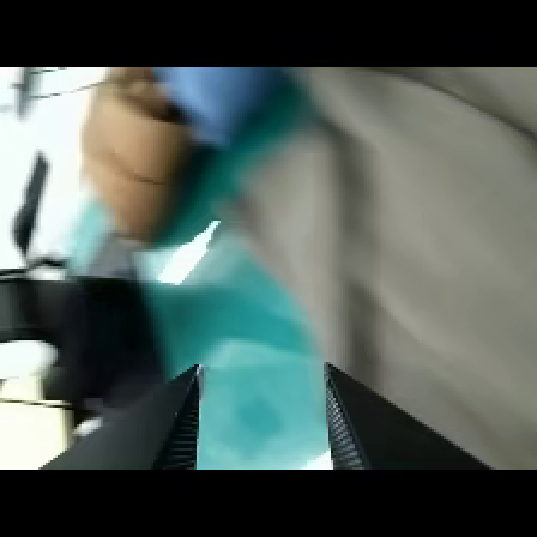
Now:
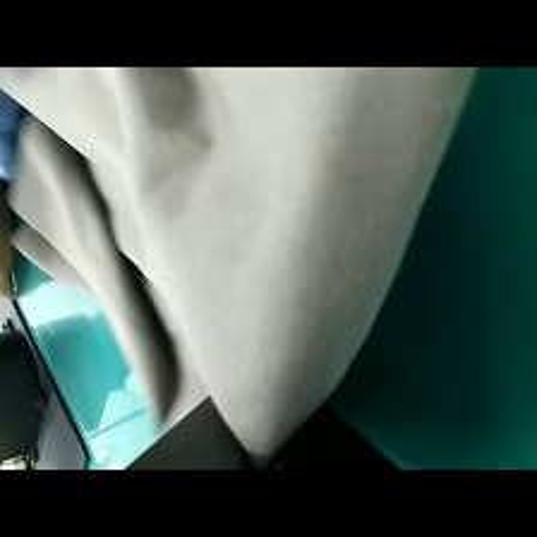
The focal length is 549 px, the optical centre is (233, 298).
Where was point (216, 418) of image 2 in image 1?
on the gripper
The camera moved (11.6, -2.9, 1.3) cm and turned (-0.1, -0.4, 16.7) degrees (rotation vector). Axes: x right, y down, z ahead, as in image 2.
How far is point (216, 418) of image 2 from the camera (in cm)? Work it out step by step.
In image 1: it moves with the camera, so can't triangulate
Estimated depth ≈ 12.6 cm
